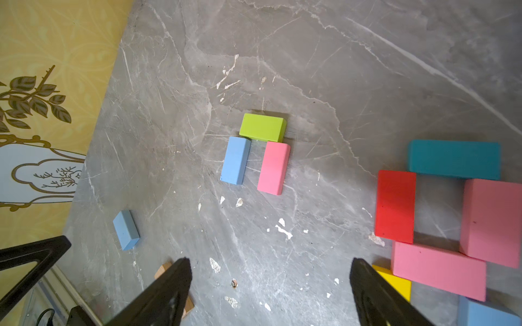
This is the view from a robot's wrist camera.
Q: Does moving the pink block at <441, 268> rightward, as the camera sees it, eat into the gap between it and the light blue block at <127, 233>?
1. yes
2. no
A: 2
Q: If the light blue block at <127, 233> is tapped gently on its right side as the camera sees it, so it shifts a bit, are the pink block at <441, 268> and the light blue block at <127, 233> closer together or further apart afterwards?
1. closer together
2. further apart
A: 2
Q: With one ping from a sonar on the camera, would it pick up the echo off the light blue block at <127, 233> after the one off the pink block at <441, 268>?
1. yes
2. no
A: 1
Q: Suppose someone stood far beyond both objects, looking straight back toward the camera. Which would be farther from them, the pink block at <441, 268> or the green block at <263, 128>?
1. the pink block
2. the green block
A: 1
